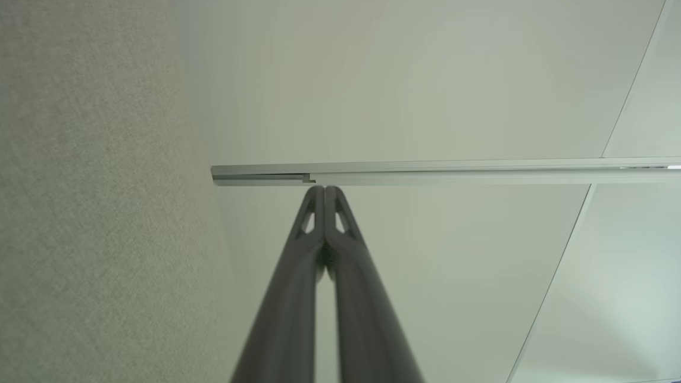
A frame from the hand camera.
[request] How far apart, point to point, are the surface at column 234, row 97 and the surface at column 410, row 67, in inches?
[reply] ~14.3 inches
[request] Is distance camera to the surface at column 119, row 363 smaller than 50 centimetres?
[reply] yes
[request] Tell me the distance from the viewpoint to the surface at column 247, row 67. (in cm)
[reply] The surface at column 247, row 67 sits about 56.8 centimetres away.
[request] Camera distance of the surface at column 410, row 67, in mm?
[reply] Roughly 575 millimetres from the viewpoint.
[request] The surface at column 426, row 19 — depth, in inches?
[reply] Close to 21.1 inches.
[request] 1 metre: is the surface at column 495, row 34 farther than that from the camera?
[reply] no
